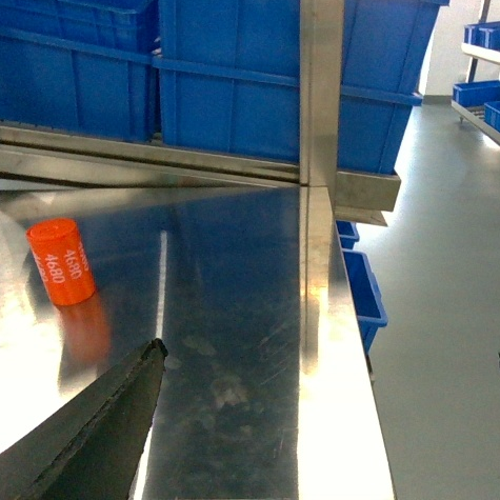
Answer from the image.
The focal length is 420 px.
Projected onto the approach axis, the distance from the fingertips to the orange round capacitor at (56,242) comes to 290 mm.
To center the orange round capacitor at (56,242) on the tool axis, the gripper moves 249 mm left and 128 mm down.
